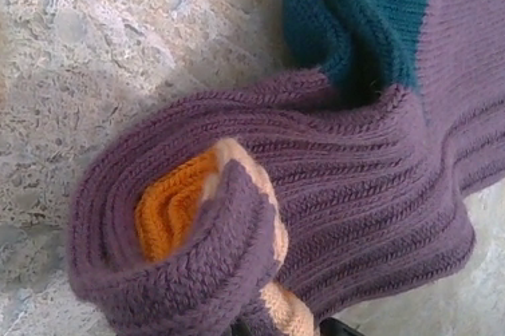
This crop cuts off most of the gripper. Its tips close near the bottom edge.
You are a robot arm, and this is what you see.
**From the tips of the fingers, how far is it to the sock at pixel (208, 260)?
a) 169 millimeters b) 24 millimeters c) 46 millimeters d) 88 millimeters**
b)

